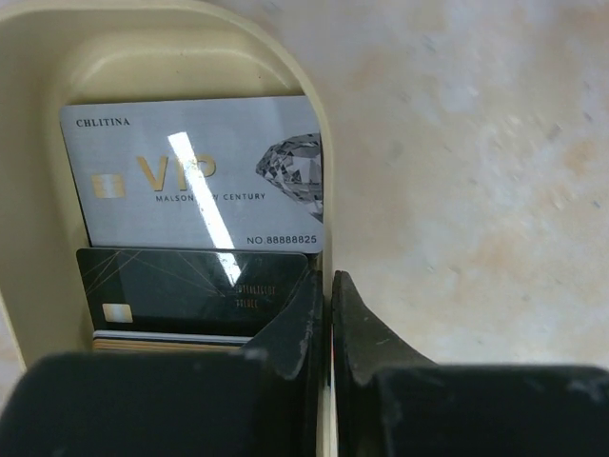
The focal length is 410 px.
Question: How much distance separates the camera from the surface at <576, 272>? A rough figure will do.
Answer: Estimated at 0.17 metres.

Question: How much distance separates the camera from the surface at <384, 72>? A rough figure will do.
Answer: Estimated at 0.15 metres.

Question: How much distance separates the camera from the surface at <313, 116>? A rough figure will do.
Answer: Estimated at 0.15 metres.

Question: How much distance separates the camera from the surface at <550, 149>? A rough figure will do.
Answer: Estimated at 0.15 metres.

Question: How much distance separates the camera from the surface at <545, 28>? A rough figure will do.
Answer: Estimated at 0.14 metres.

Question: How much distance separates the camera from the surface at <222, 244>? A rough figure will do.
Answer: Estimated at 0.16 metres.

